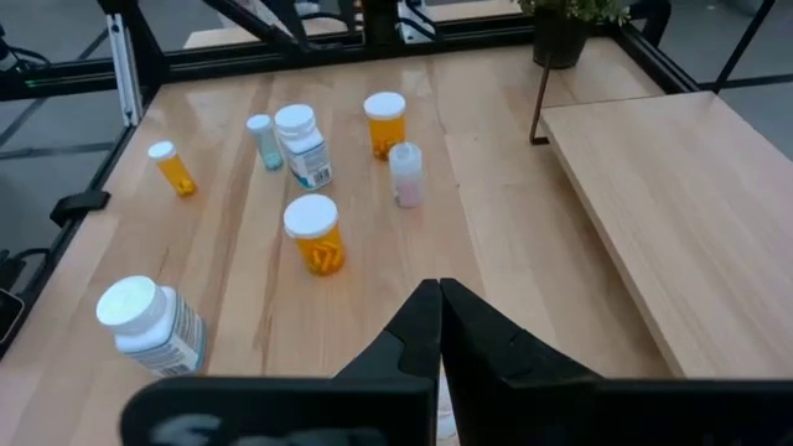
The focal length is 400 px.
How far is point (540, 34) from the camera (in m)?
0.55
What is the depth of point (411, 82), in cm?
58.3
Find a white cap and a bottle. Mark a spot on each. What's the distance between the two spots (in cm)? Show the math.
White cap: pixel (312, 212), depth ≈ 33.8 cm
Bottle: pixel (155, 326), depth ≈ 27.8 cm
Gap in the image plane ≈ 12.8 cm
Depth gap = 33.8 - 27.8 = 6.0 cm
Distance = √(gap in the image plane² + depth gap²) = √(12.8² + 6.0²) = 14.1 cm
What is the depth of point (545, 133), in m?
0.43
